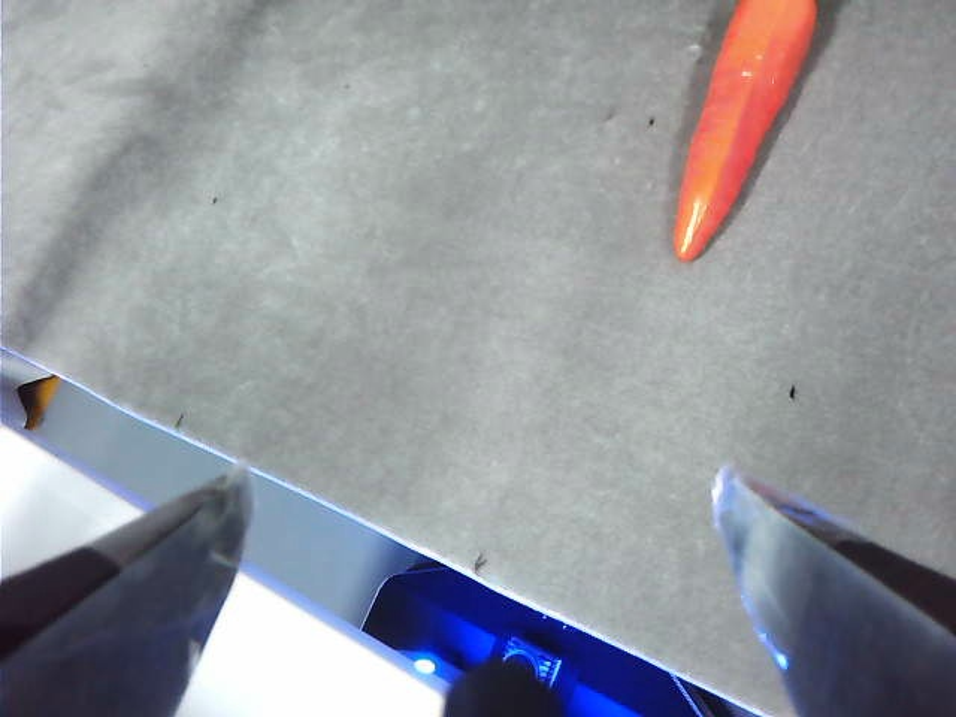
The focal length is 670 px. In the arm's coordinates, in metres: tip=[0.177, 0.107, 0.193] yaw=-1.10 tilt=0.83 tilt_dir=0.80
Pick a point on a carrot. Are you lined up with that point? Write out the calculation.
Carrot: at (768, 36)
Going straight down, the gripper lands at: (629, 575)
Error right in the image: about 0.089 m
Error up in the image: about 0.234 m
Image right, in the arm's axes = (cos(yaw), sin(yaw)) = (cos(-1.10), sin(-1.10)) = (0.454, -0.891)
Image up, in the arm's axes = (-sin(yaw), cos(yaw)) = (0.891, 0.454)
Move = error right * image right + error up * image up = 0.089 * (0.454, -0.891) + 0.234 * (0.891, 0.454) = (0.249, 0.027) m
Goal = tip + move = (0.177, 0.107) + (0.249, 0.027) = (0.426, 0.134) m
Length of the move = sqrt(0.249^2 + 0.027^2) = 0.250 m
Lined up (within 0.02 m)? 0.250 >= 0.02, so no
